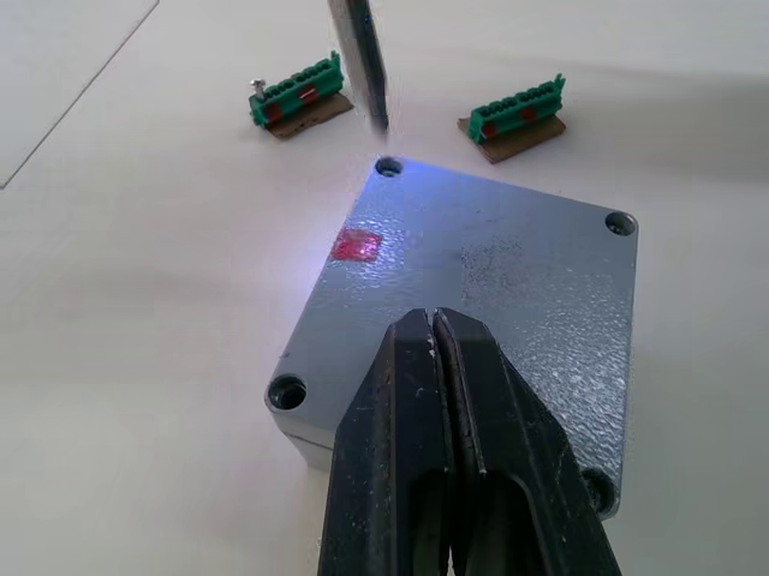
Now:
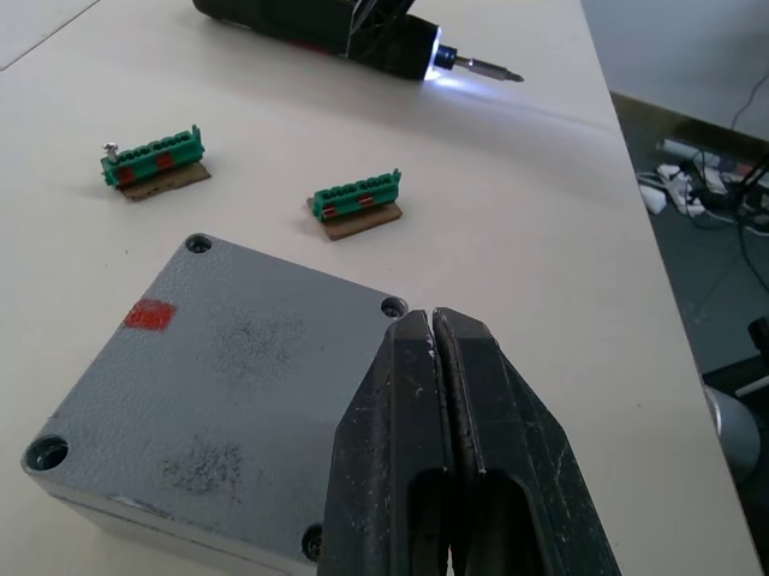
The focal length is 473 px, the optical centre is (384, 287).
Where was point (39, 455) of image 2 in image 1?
[276, 394]
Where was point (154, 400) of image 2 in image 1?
[380, 335]
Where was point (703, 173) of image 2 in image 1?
out of view
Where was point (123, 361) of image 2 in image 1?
[339, 295]
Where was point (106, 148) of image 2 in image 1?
[254, 84]
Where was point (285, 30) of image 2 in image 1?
out of view
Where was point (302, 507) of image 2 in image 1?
hidden
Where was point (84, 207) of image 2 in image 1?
[237, 150]
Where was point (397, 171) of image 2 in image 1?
[559, 77]
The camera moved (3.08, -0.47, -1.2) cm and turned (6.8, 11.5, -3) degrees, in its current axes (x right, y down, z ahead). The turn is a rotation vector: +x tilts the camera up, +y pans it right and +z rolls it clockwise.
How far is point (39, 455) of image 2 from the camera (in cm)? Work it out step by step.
Same point in image 1: (276, 394)
Lens distortion: small
Corrected for the turn = (276, 394) rotated by (-6.8, -11.5, 3) degrees = (156, 456)
Disparity in x = 156 − 39 = 117 px
Pixels from centre = 156 − 384 = -228 px
Depth = (focal length × move right − pixels from centre × move ahead) ÷ disparity = (473 × 3.08 − (-228) × (-1.2)) ÷ 117 = (1456.84 − 273.6) ÷ 117 = 1183.24 ÷ 117 = 10.1 cm
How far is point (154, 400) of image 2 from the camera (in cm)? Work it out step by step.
Same point in image 1: (380, 335)
Lens distortion: small
Corrected for the turn = (380, 335) rotated by (-6.8, -11.5, 3) degrees = (278, 392)
Disparity in x = 278 − 154 = 124 px
Pixels from centre = 278 − 384 = -106 px
Depth = (focal length × move right − pixels from centre × move ahead) ÷ disparity = (473 × 3.08 − (-106) × (-1.2)) ÷ 124 = (1456.84 − 127.2) ÷ 124 = 1329.64 ÷ 124 = 10.7 cm
